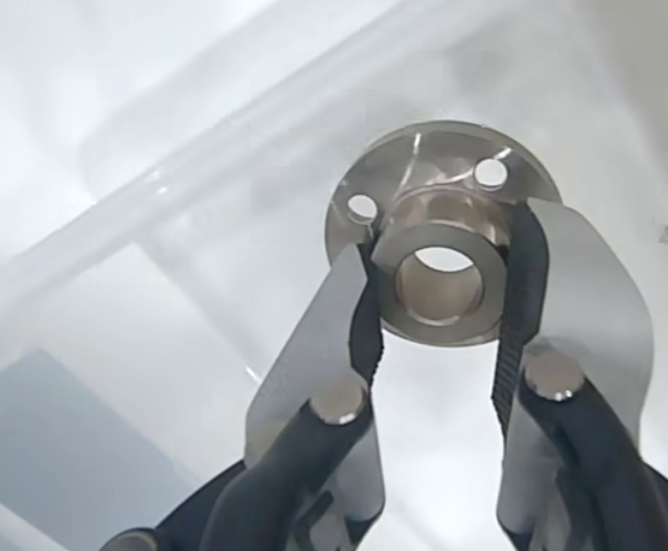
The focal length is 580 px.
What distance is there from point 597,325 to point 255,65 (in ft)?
0.46

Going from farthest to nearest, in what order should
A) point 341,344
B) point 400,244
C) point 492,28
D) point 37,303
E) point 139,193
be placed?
point 37,303
point 139,193
point 492,28
point 400,244
point 341,344

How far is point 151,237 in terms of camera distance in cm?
23.2

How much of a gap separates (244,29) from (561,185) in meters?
0.12

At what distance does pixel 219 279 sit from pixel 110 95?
0.251ft

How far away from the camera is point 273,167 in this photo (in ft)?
0.68

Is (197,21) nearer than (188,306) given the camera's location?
Yes

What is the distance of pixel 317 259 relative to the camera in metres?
0.23

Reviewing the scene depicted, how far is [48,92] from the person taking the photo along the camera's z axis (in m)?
0.21

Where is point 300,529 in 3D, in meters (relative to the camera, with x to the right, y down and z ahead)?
(-0.004, 0.032, 0.078)

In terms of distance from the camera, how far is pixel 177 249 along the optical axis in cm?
23.4

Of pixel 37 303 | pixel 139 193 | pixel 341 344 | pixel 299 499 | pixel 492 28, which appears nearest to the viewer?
pixel 299 499

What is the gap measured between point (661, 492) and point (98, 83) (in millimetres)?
198

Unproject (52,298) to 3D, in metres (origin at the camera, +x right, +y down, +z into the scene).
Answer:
(-0.108, 0.009, 0.255)

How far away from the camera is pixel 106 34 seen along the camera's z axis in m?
0.19

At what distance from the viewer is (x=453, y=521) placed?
0.981 feet

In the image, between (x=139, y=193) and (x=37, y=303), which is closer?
(x=139, y=193)

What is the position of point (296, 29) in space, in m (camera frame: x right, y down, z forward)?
(-0.013, -0.075, 0.179)

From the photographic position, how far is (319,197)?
21.1 cm

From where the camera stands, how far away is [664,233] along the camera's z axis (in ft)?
0.62

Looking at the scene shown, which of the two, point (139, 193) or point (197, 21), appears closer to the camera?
point (197, 21)

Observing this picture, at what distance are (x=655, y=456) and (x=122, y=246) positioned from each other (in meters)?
0.24

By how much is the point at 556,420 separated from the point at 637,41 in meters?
0.13
